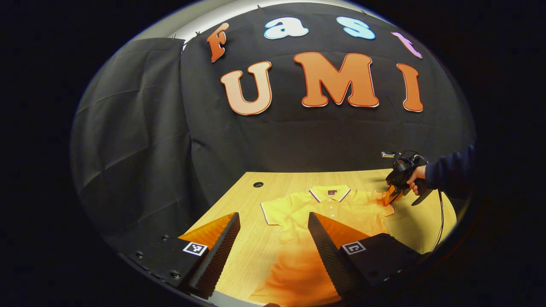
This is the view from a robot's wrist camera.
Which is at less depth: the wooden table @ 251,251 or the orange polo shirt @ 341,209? wooden table
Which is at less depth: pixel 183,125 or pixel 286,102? pixel 286,102
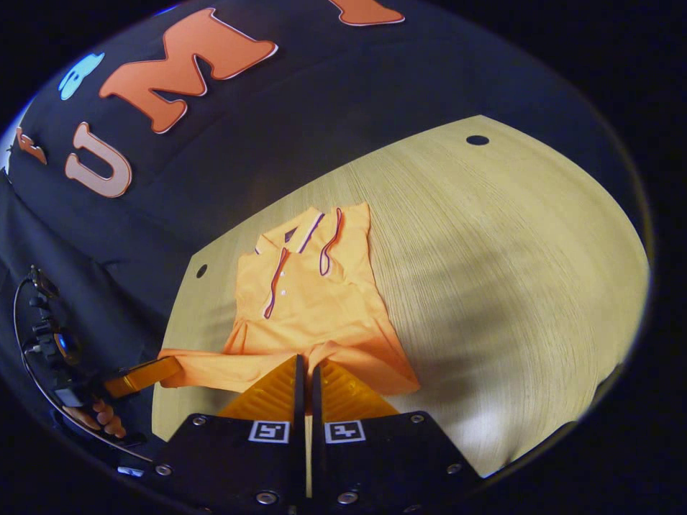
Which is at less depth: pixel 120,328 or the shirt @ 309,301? shirt @ 309,301
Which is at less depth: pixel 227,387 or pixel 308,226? pixel 227,387
